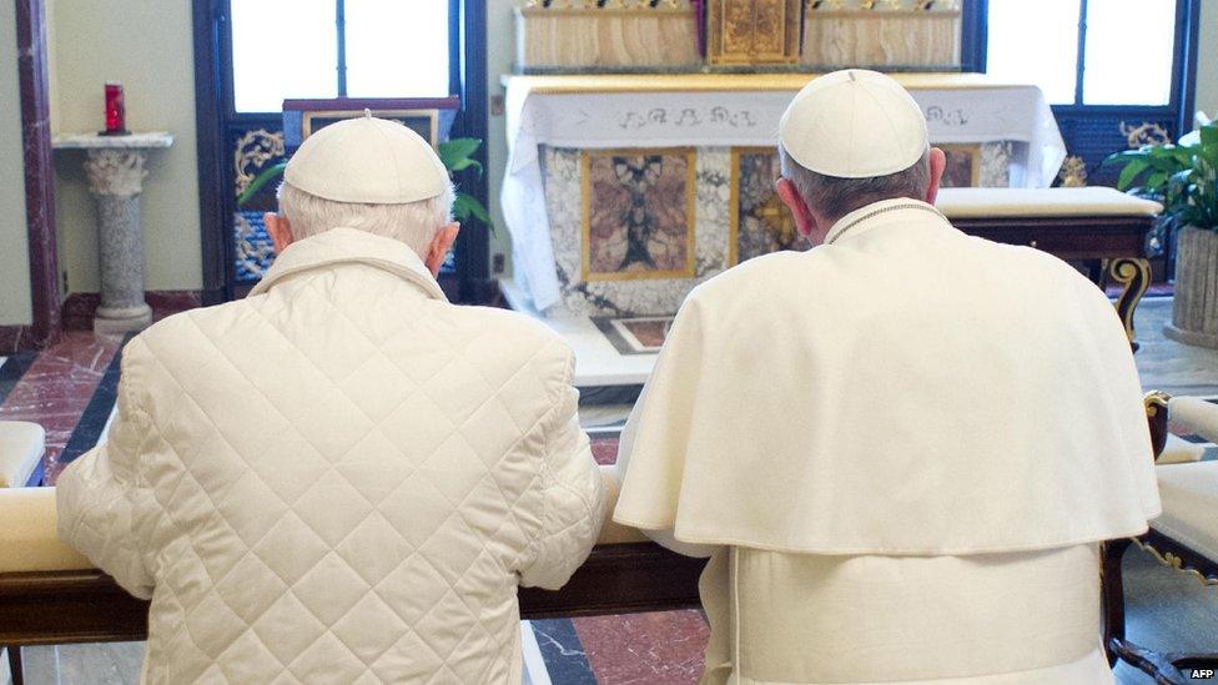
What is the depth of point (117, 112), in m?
8.070
